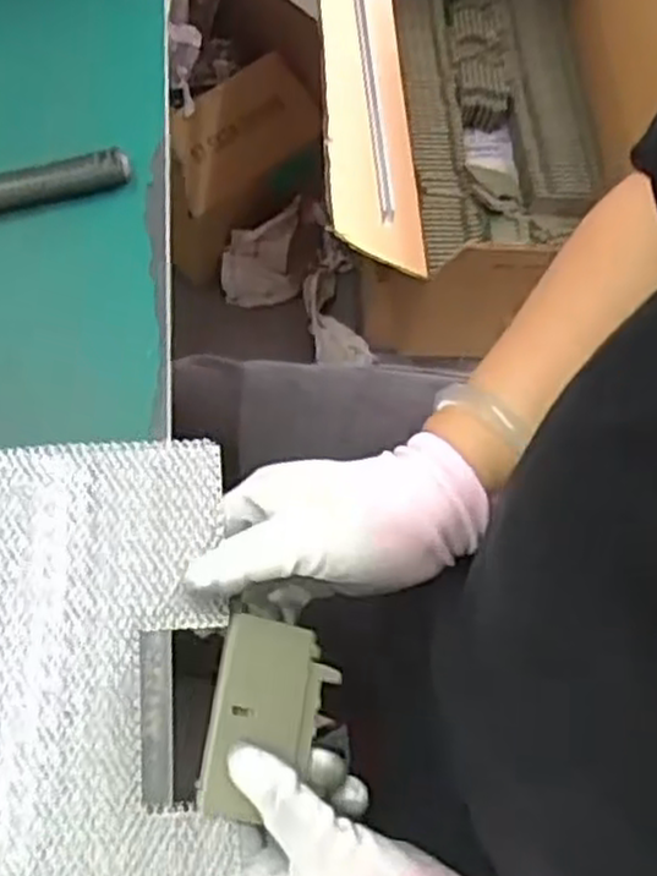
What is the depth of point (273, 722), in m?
0.399
